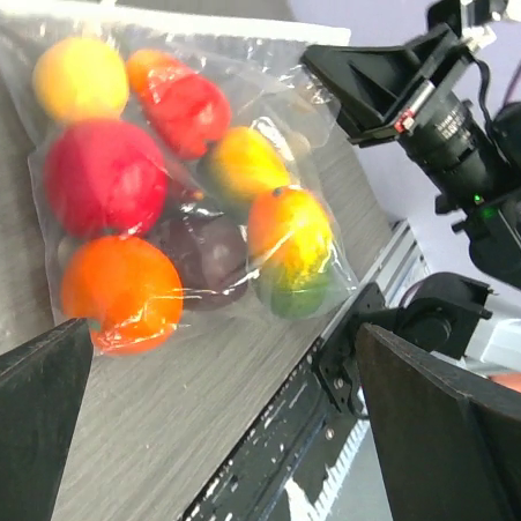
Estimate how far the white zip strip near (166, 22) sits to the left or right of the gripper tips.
The lateral offset of the white zip strip near (166, 22) from the gripper fingertips is 45 mm to the left.
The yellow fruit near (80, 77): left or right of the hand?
The yellow fruit near (80, 77) lies to the gripper's left.
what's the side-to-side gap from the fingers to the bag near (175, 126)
The sideways correction needed to align the end effector with the bag is 37 mm to the left.
